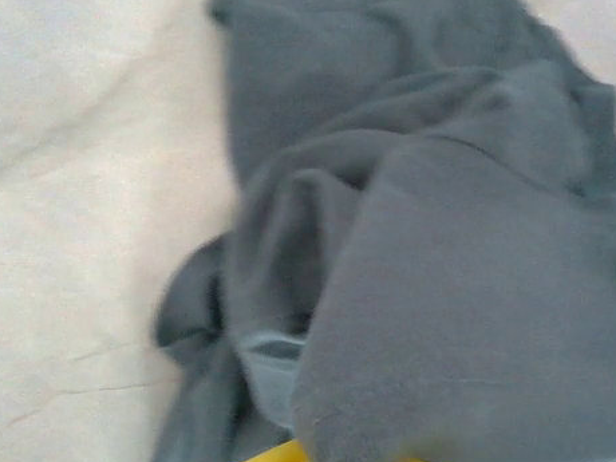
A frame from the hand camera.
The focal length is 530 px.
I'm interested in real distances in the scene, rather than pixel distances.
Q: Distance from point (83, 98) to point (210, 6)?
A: 9.0 cm.
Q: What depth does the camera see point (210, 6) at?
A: 31.5 cm.
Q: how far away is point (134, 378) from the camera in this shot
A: 27.8 cm.
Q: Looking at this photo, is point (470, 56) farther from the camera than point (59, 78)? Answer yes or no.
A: Yes.
